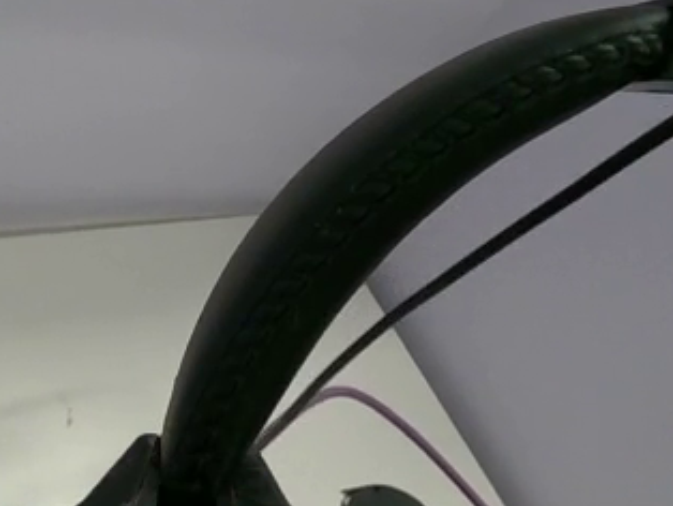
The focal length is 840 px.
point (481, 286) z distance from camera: 37.9 inches.
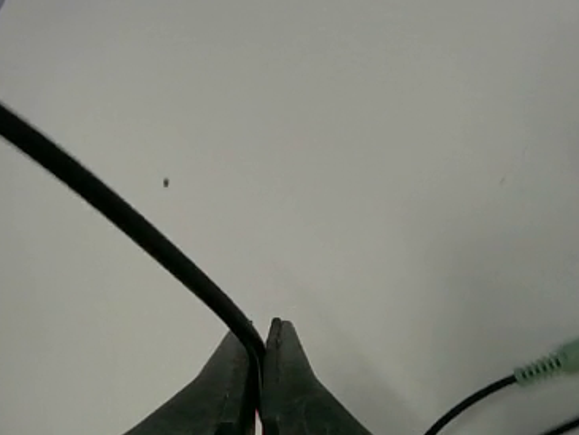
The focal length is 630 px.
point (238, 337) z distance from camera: 5.1 inches.
